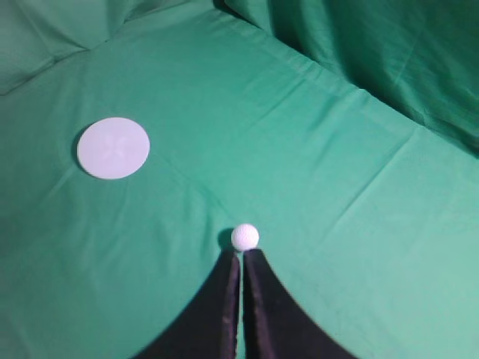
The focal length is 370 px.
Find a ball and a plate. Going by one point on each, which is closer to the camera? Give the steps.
Ball: pixel (245, 236), depth ≈ 53.0 cm
Plate: pixel (114, 146), depth ≈ 65.1 cm
Compare the depths: 53.0 < 65.1
Closer to the camera: ball
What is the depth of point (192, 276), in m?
0.539
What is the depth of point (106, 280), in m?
0.538
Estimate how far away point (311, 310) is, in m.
0.510
